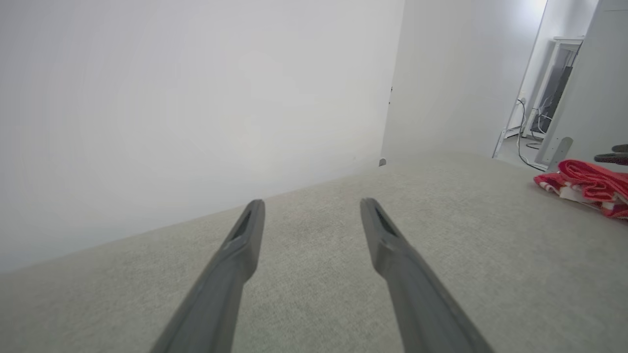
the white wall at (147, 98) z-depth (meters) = 0.365
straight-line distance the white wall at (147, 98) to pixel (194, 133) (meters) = 0.086
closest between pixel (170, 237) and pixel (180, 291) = pixel (180, 291)
